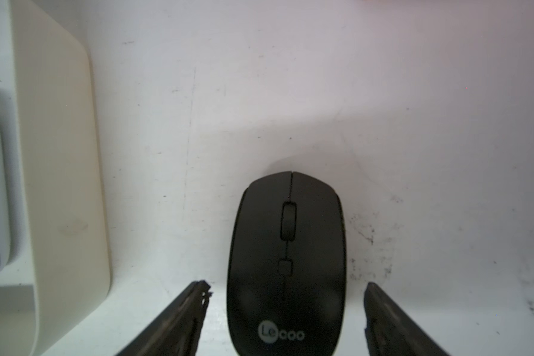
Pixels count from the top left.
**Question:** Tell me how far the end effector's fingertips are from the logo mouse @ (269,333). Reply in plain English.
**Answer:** The separation between the fingertips and the logo mouse @ (269,333) measures 0.015 m.

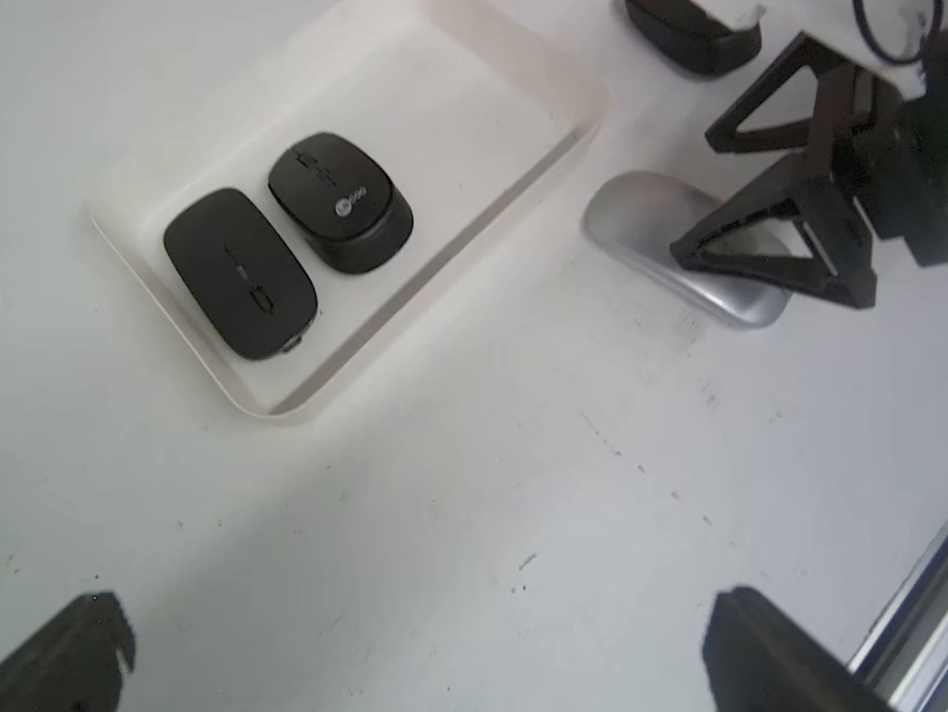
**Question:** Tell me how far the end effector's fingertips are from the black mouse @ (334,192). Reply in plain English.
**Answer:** The separation between the fingertips and the black mouse @ (334,192) measures 0.279 m.

